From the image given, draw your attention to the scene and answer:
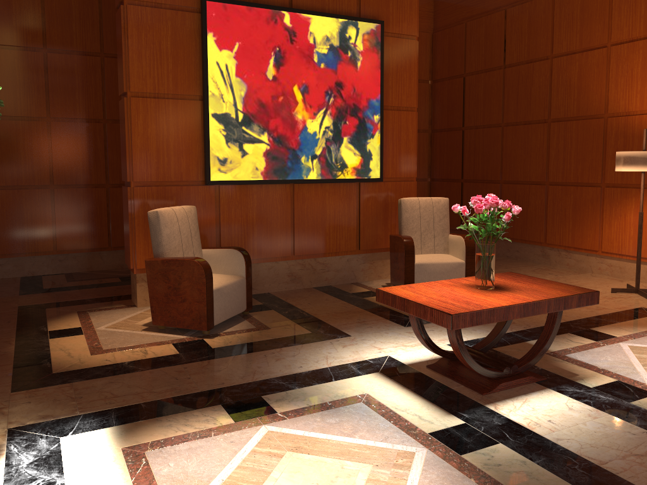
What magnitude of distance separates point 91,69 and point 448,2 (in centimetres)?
541

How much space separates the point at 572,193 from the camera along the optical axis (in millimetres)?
6916

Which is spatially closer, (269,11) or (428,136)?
(269,11)

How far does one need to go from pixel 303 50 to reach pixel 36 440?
4.23 m

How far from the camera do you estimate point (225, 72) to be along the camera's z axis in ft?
17.4

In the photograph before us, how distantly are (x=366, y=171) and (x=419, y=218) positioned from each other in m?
0.78

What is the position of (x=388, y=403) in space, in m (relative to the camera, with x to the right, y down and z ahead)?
(0.36, 1.01, 3.08)

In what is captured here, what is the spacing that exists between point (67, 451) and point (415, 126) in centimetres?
495

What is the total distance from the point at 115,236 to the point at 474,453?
5710 millimetres

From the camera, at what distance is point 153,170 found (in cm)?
513

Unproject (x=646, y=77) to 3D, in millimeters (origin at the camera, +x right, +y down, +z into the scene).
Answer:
(3472, -1535, 6015)

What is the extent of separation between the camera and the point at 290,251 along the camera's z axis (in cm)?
584

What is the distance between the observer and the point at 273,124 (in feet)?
18.3

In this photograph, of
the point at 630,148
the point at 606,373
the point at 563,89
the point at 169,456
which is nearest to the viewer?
the point at 169,456

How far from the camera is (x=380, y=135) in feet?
20.2

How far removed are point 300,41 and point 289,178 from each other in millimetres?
1379

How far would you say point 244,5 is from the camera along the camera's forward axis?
5322mm

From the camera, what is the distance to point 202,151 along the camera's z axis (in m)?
5.33

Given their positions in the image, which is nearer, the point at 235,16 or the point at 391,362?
the point at 391,362

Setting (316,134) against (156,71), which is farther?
(316,134)

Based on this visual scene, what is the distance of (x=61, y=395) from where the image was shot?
322 centimetres

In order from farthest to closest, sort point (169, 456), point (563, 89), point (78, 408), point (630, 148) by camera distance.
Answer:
1. point (563, 89)
2. point (630, 148)
3. point (78, 408)
4. point (169, 456)

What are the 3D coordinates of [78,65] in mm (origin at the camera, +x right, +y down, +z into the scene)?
(-2949, -1865, 6745)
